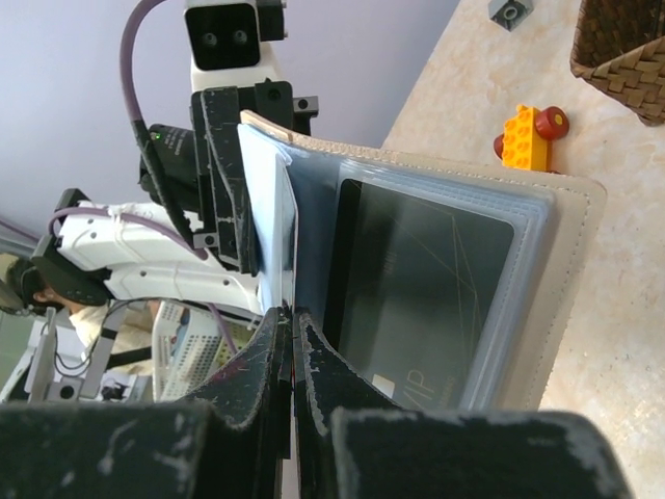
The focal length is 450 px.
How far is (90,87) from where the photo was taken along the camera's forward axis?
664mm

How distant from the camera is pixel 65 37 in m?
0.625

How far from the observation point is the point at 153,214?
43.5 cm

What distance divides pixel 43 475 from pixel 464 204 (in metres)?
0.120

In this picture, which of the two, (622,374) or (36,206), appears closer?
(622,374)

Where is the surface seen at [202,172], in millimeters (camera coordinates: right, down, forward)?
(-80, -47, 271)

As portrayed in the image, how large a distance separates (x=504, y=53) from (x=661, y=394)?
15.63 inches

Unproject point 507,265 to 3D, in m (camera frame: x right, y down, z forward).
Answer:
(0.048, 0.004, 0.128)

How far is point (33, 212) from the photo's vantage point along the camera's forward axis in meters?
0.738

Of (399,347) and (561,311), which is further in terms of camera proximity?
(399,347)

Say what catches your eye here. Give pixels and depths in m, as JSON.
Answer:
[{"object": "holder", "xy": [580, 239], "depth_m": 0.122}, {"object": "yellow toy brick", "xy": [521, 137], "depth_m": 0.409}, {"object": "dark credit card", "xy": [423, 281], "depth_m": 0.148}]

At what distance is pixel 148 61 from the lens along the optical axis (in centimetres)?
66.6

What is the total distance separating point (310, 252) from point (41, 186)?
0.742m

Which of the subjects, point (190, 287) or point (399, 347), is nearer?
point (399, 347)

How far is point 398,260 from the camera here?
15.2cm

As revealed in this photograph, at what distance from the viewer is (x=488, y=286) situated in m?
0.133

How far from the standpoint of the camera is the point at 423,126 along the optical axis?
2.098 feet

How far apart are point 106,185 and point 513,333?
2.490 ft
